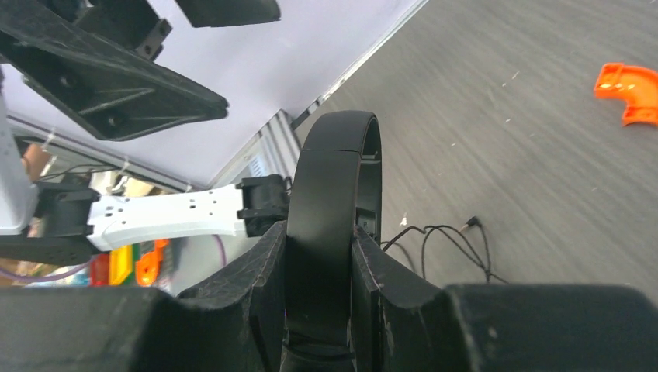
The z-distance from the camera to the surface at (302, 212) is 4.9 inches.
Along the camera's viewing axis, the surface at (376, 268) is 3.6 inches out.
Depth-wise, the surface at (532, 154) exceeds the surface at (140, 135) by 8.0 inches.
